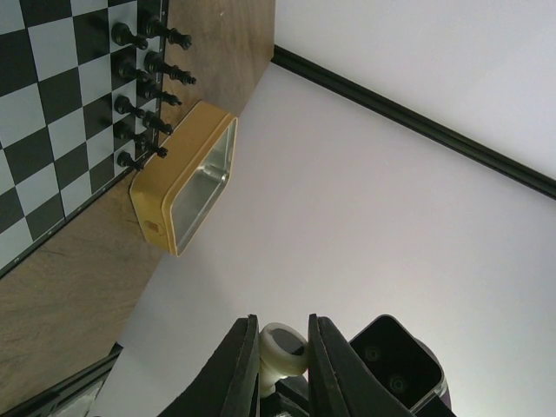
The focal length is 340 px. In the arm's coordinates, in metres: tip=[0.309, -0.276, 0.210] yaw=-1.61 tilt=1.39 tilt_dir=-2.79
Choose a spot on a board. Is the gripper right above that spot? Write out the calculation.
Board: pixel (61, 84)
Going straight down, the gripper lands at: (283, 335)
Error right in the image ≈ 0.042 m, ignoring height (the point only appears left of the landing spot because of the viewpoint)
Error up in the image ≈ -0.126 m, ignoring height (the point only appears above the landing spot because of the viewpoint)
Image right, in the arm's axes = (cos(yaw), sin(yaw)) = (cos(-1.61), sin(-1.61)) = (-0.039, -0.999)
Image up, in the arm's axes = (-sin(yaw), cos(yaw)) = (0.999, -0.039)
Move = error right × image right + error up × image up = 0.042 × (-0.039, -0.999) + (-0.126) × (0.999, -0.039) = (-0.128, -0.037) m
Goal = tip + move = (0.309, -0.276) + (-0.128, -0.037) = (0.181, -0.313) m
Distance to move = √((-0.128)² + (-0.037)²) = 0.133 m
Lined up (within 0.02 m)? 0.133 ≥ 0.02, so no
